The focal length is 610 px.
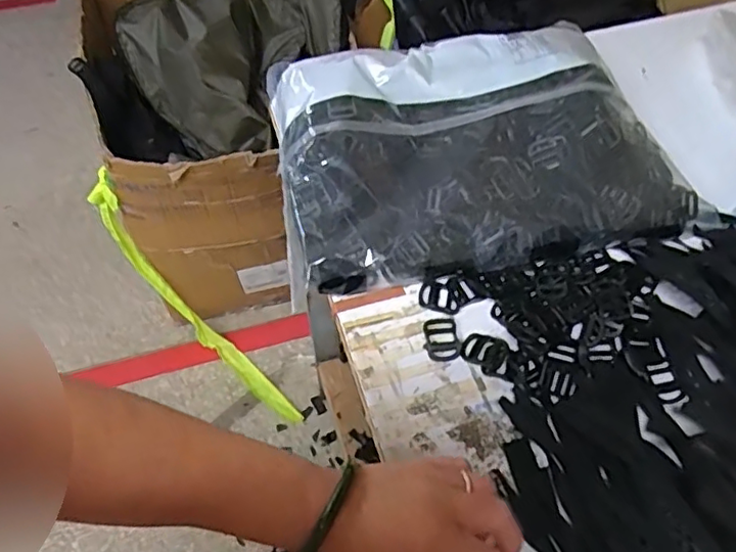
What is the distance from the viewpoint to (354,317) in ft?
1.682

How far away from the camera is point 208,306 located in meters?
1.286

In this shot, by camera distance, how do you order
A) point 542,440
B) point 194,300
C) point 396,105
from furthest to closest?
point 194,300, point 396,105, point 542,440

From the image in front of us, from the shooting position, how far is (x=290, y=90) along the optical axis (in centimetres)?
58.7

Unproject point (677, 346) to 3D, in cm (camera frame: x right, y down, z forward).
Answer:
(25.2, 5.7, 50.2)

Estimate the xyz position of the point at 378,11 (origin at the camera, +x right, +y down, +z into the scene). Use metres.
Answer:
(0.018, -0.460, 1.066)

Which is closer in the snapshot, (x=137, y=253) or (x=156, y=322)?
(x=137, y=253)

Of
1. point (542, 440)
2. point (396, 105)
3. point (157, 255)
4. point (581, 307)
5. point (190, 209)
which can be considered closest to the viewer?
point (542, 440)

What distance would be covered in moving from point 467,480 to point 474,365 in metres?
0.128

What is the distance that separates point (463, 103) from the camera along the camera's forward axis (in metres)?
0.580

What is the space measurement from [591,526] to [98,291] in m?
1.156

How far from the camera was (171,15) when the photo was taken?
107.9 cm

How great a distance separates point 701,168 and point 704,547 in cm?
37.9

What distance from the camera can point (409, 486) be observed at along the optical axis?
0.369m

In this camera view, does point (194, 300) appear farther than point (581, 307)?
Yes

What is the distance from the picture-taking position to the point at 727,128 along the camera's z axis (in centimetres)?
62.2

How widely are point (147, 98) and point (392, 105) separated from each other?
2.182 ft

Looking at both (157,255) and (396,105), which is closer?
(396,105)

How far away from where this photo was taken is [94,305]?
1.272 meters

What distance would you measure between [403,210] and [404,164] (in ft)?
0.149

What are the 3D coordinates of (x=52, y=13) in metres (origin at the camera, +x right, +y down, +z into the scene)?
(-0.883, -0.734, 1.697)

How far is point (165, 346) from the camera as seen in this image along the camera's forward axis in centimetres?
130.1

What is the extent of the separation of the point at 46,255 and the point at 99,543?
676 millimetres
